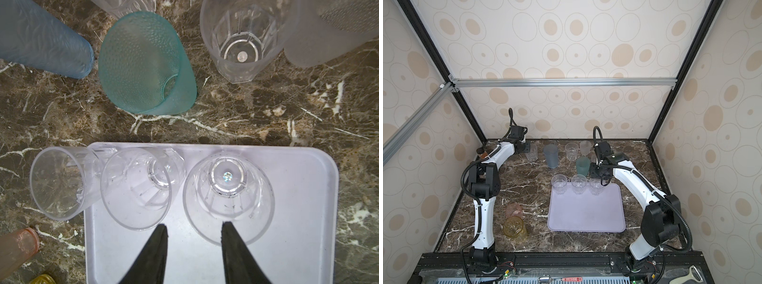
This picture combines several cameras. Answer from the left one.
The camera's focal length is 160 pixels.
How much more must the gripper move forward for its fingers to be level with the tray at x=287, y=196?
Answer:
Approximately 10.0 cm.
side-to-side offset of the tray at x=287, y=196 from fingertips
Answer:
For the tray at x=287, y=196: 13.0 cm to the right.
